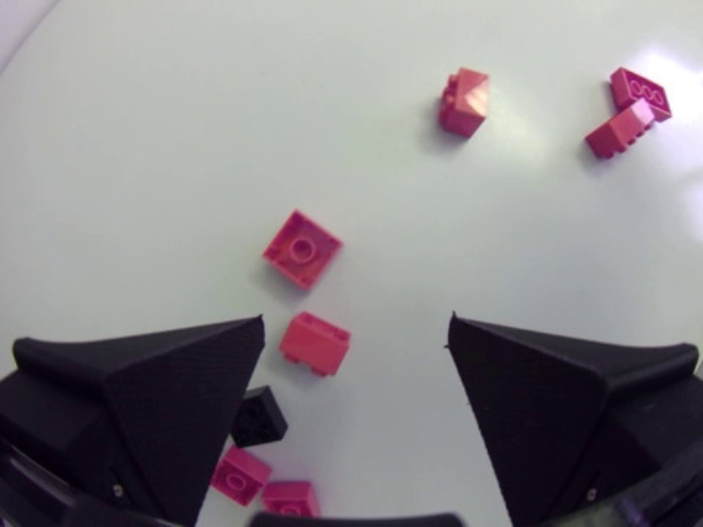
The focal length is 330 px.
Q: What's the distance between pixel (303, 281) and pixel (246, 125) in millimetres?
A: 110
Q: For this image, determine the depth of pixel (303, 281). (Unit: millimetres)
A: 180
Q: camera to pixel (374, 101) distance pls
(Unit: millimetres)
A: 194
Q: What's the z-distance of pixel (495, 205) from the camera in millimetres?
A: 190
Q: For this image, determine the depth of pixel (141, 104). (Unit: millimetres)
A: 201
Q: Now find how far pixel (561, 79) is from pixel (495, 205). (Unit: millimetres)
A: 127
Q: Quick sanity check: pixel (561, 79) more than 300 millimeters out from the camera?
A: no
